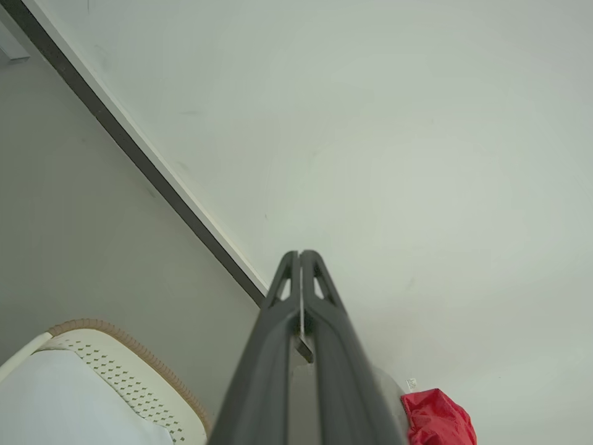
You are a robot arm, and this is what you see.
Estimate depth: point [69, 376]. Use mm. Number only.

370

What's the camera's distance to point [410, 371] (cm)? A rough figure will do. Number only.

100

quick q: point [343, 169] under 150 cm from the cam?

Yes.

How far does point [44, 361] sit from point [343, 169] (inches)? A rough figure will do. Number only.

23

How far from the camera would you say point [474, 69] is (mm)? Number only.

537

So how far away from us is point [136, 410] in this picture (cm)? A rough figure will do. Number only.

43

